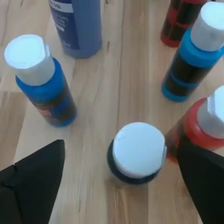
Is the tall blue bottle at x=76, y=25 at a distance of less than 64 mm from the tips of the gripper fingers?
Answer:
No.
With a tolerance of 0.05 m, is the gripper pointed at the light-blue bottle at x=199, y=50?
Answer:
No.
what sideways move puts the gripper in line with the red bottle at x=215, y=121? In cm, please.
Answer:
That's 4.9 cm right.
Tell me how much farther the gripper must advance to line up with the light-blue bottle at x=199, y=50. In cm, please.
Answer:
The light-blue bottle at x=199, y=50: 5.8 cm.
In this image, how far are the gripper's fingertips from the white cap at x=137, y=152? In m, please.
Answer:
That's about 0.010 m.
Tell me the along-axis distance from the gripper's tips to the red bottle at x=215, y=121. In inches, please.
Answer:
About 0.2 in along the axis.
